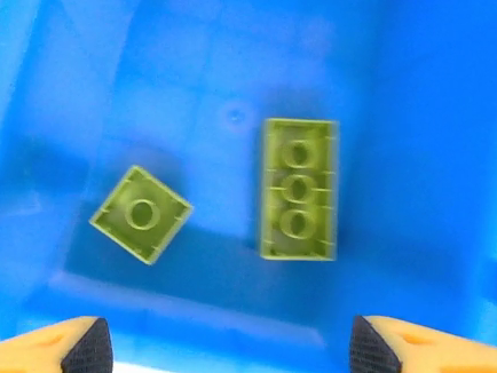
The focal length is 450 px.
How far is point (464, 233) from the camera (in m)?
0.13
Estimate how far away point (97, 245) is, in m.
0.21
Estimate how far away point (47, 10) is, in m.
0.12
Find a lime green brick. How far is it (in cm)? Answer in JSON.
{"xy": [143, 214], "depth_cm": 19.3}
